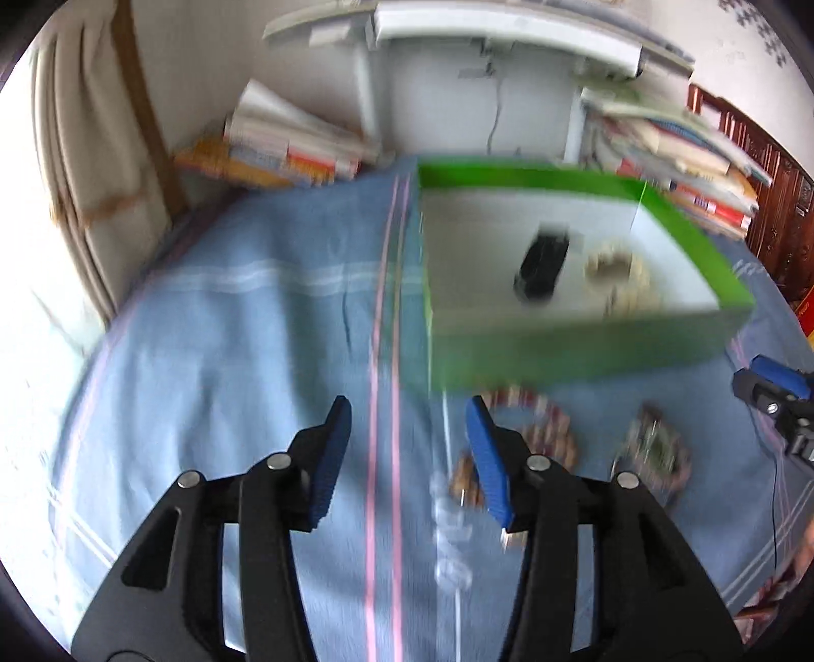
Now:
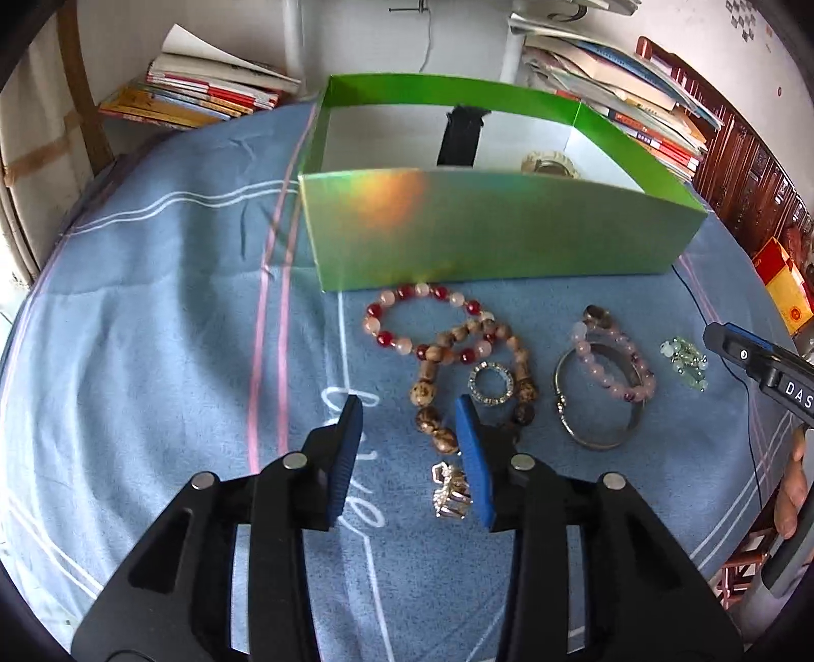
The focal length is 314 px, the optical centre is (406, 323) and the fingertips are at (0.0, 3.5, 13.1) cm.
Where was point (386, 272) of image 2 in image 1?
[482, 375]
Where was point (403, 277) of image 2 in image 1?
[496, 379]
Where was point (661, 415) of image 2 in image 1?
[696, 495]
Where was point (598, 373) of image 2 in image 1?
[646, 464]
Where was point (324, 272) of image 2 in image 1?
[433, 379]
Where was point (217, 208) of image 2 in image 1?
[316, 293]
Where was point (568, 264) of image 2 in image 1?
[633, 362]
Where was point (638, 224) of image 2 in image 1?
[695, 330]
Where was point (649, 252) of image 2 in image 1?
[703, 346]
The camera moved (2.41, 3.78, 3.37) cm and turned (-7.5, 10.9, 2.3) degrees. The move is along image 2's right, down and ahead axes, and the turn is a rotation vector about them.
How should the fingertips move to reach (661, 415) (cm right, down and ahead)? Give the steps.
Same point in image 1: (696, 495)
Lens distortion: too large to triangulate
Estimated depth ≈ 13.6 cm
Right of the camera ≈ 15.4 cm
Down from the camera ≈ 5.5 cm
Offset = (right, down, depth) - fingertips = (15.4, 5.5, 13.6) - (0.0, 3.5, 13.1) = (15.4, 2.0, 0.5) cm
Is that point where the fingertips would close? no
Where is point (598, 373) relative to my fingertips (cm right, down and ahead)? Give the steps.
Same point in image 1: (646, 464)
Lens distortion: too large to triangulate
Estimated depth ≈ 13.8 cm
Right of the camera ≈ 9.9 cm
Down from the camera ≈ 2.5 cm
Offset = (right, down, depth) - fingertips = (9.9, 2.5, 13.8) - (0.0, 3.5, 13.1) = (9.9, -1.0, 0.7) cm
Is that point where the fingertips would close? no
